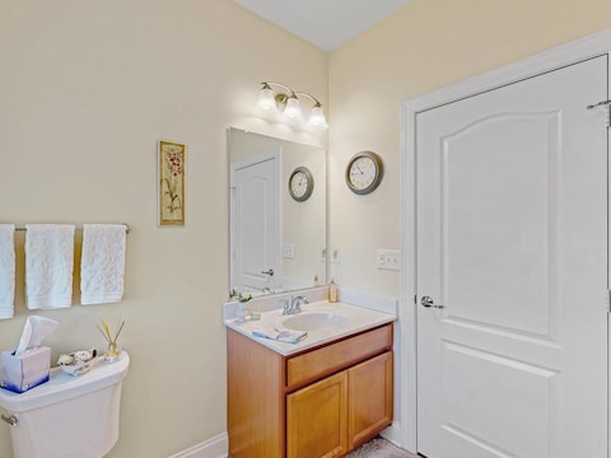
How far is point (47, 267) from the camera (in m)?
1.33
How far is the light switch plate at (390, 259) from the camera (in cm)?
202.7
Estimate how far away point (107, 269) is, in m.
1.45
